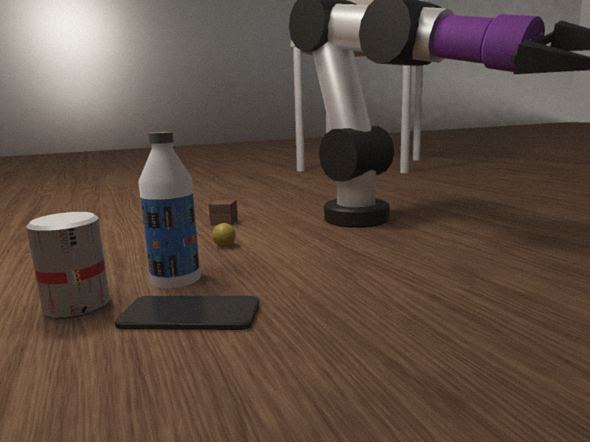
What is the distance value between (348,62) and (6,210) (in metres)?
0.914

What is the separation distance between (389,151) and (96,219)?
0.554 metres

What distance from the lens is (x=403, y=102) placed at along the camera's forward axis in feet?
4.801

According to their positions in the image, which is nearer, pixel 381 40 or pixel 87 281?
pixel 87 281

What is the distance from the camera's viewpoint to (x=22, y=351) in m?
0.437

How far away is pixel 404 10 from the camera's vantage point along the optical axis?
657 millimetres

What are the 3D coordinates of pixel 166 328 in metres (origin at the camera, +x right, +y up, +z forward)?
(-0.137, -0.114, 0.471)

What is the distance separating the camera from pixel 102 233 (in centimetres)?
86.8

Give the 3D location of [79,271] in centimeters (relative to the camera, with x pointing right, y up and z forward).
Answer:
(-24.2, -5.7, 49.6)

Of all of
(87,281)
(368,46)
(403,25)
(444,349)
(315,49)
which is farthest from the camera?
(315,49)

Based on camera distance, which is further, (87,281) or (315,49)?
(315,49)

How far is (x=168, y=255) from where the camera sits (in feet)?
1.880

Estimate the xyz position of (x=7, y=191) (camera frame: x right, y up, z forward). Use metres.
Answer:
(-0.904, 0.092, 1.395)

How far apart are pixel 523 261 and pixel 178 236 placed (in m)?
0.487

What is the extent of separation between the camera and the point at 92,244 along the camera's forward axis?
0.506 m

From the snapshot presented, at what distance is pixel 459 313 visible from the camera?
0.487 meters

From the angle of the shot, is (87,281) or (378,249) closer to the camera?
(87,281)

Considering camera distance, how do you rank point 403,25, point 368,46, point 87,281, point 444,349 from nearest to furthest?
1. point 444,349
2. point 87,281
3. point 403,25
4. point 368,46

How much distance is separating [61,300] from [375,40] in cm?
58.1

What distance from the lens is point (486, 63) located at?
0.623 metres

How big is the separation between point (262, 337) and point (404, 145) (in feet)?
3.860

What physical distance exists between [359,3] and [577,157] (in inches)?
42.47

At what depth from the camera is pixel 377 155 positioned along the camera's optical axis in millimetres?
841
